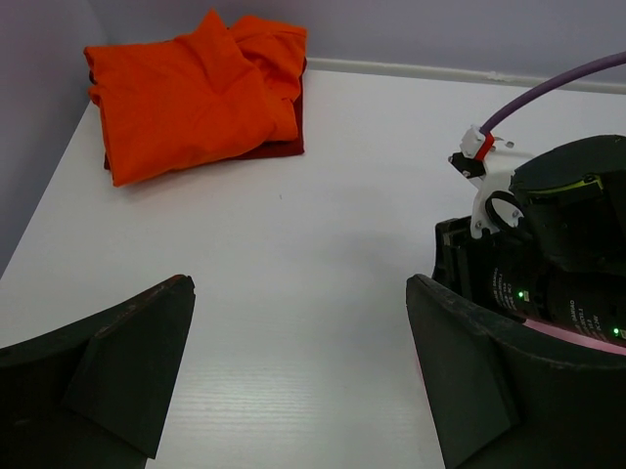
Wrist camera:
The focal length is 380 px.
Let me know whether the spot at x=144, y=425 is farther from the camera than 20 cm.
no

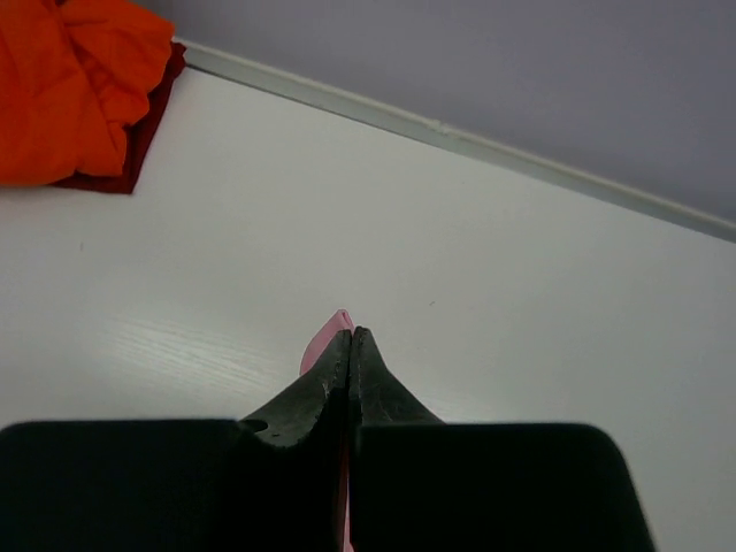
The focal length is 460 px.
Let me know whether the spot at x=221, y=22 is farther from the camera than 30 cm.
yes

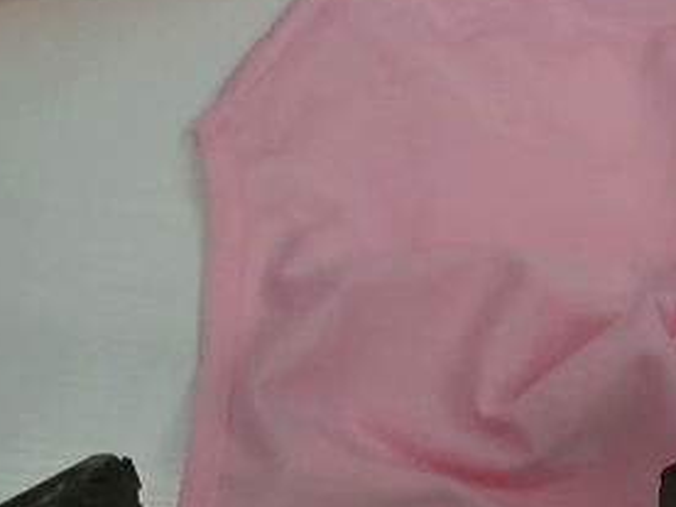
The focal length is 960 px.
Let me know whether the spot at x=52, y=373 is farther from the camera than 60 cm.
no

